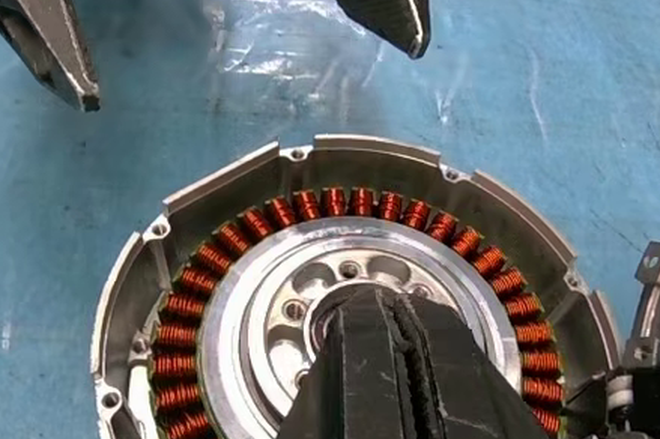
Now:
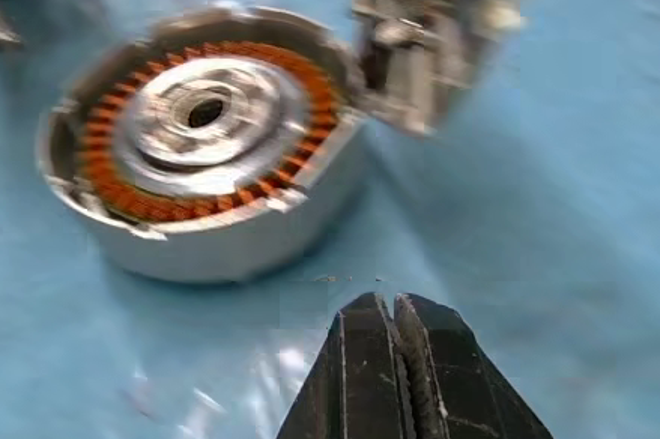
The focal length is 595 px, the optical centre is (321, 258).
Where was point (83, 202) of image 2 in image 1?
[134, 430]
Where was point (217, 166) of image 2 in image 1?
out of view
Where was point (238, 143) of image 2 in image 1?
hidden
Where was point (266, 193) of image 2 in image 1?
out of view
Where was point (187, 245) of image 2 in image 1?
out of view
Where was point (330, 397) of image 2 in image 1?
on the gripper
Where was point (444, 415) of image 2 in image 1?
on the gripper
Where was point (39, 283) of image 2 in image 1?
out of view
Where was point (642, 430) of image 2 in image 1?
out of view
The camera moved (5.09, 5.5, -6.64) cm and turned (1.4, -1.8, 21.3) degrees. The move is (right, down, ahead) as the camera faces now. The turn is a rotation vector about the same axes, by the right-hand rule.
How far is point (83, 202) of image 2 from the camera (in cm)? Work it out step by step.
Same point in image 1: (134, 430)
Lens distortion: small
Corrected for the turn = (134, 430) rotated by (-1.4, 1.8, -21.3) degrees = (230, 497)
Parallax in y = 497 - 202 = 295 px
Pixels from centre = 497 - 258 = 239 px
Depth = (focal length · move down - pixels from centre · move ahead) / parallax = (595 · 5.5 - 239 · (-6.64)) / 295 = (3272.5 - (-1586.96)) / 295 = 4859.46 / 295 = 16.5 cm
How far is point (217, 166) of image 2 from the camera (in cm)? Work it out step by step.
Same point in image 1: out of view, so can't triangulate
Estimated depth ≈ 16.3 cm
